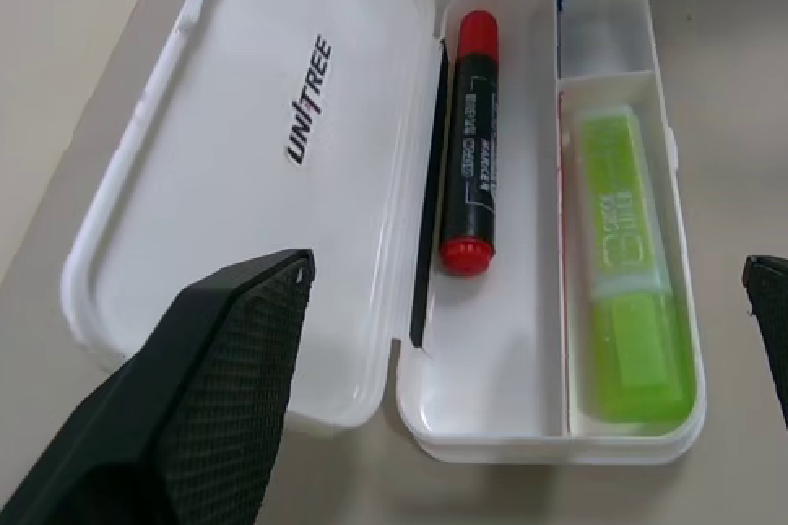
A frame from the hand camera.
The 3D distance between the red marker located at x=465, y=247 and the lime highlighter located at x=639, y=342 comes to 6.4 cm.
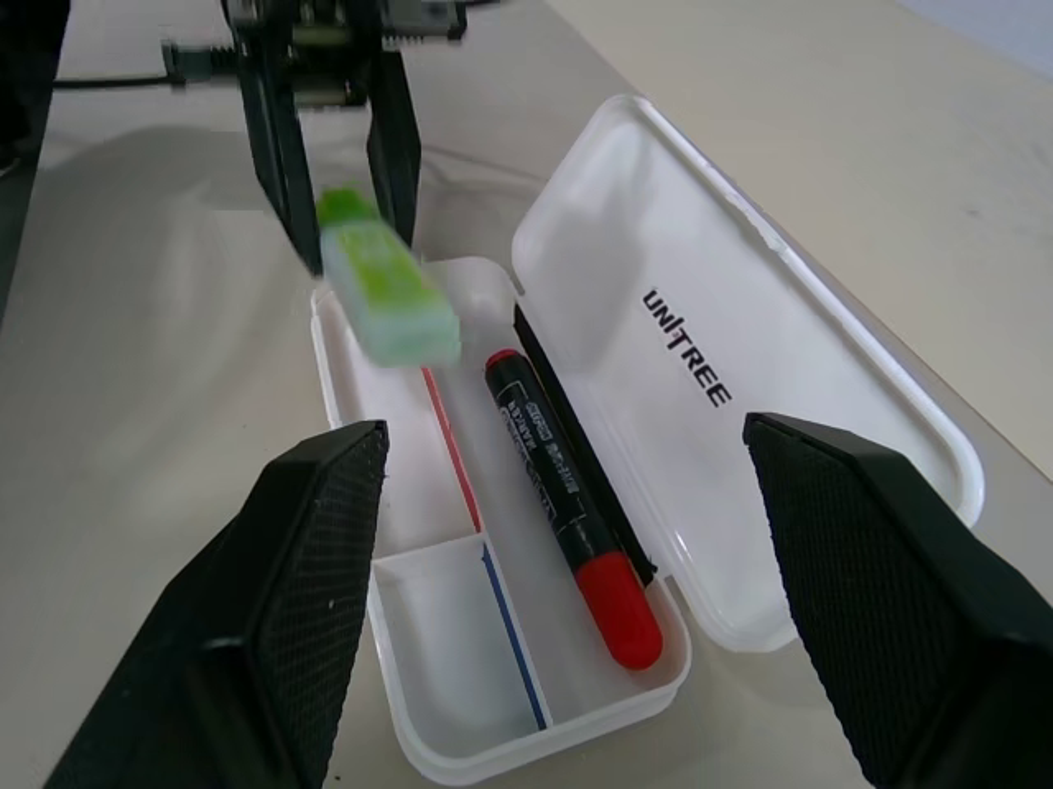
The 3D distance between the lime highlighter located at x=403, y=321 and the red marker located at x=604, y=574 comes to 10.6 cm.
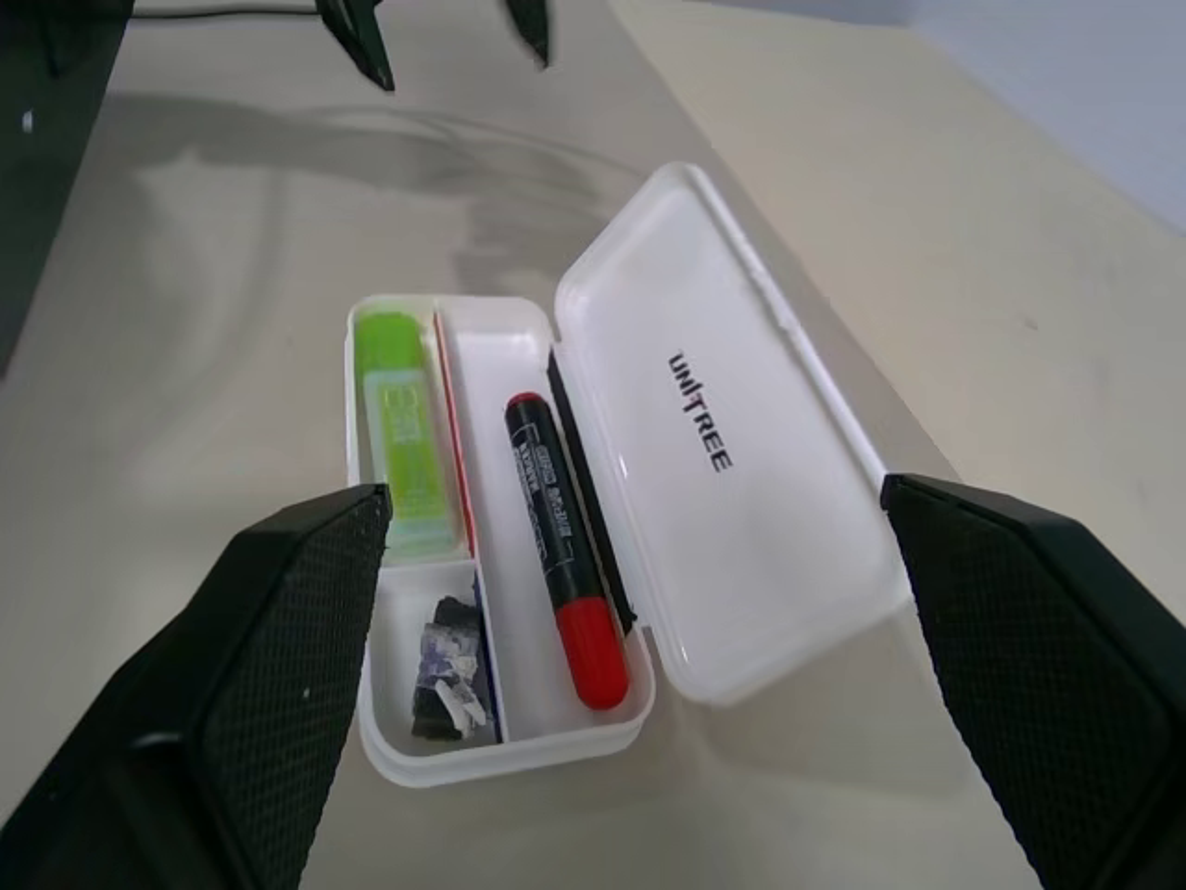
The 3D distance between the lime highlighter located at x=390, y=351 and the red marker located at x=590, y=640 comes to 14.2 cm.
